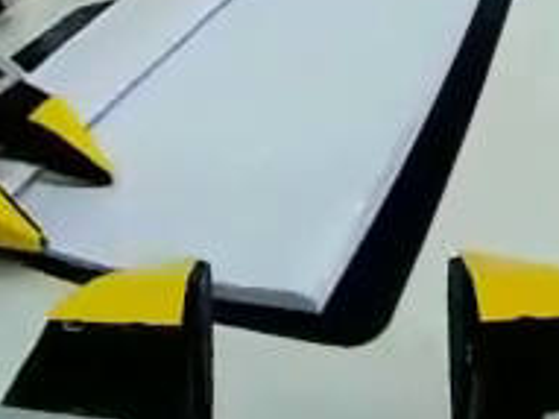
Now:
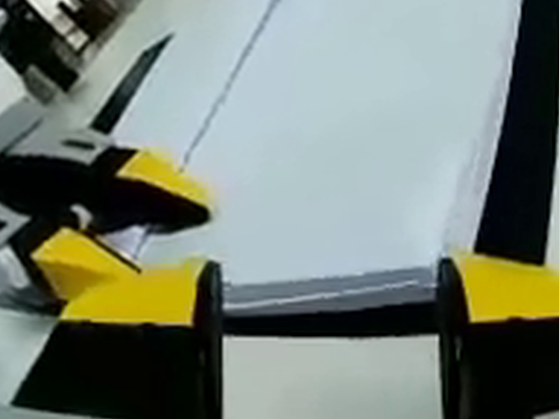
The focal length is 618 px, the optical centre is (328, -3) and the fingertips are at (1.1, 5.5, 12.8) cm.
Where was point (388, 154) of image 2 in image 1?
[292, 181]
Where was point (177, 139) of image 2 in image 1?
[90, 98]
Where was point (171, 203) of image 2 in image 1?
[75, 159]
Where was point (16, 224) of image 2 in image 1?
out of view
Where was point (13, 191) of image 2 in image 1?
out of view
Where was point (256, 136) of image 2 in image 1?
[170, 125]
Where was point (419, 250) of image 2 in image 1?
[304, 278]
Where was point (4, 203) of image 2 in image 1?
out of view
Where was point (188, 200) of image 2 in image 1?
[93, 162]
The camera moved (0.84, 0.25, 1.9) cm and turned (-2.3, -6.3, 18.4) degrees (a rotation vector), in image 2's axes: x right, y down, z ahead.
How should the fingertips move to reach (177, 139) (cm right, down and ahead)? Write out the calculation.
Match in image 1: (90, 98)
Lens distortion: too large to triangulate
Estimated depth: about 33.6 cm
Right of the camera: about -8.6 cm
Down from the camera: about 8.0 cm
Offset = (right, down, depth) - fingertips = (-8.6, 8.0, 33.6) - (1.1, 5.5, 12.8) = (-9.7, 2.5, 20.8) cm
Would closing now pinch that exact spot? no
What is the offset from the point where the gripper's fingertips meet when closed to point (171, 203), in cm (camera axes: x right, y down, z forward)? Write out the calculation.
Match in image 1: (75, 159)
Lens distortion: too large to triangulate
Estimated depth: about 24.0 cm
Right of the camera: about -6.5 cm
Down from the camera: about 8.6 cm
Offset = (right, down, depth) - fingertips = (-6.5, 8.6, 24.0) - (1.1, 5.5, 12.8) = (-7.6, 3.1, 11.2) cm
Would closing now pinch that exact spot? no
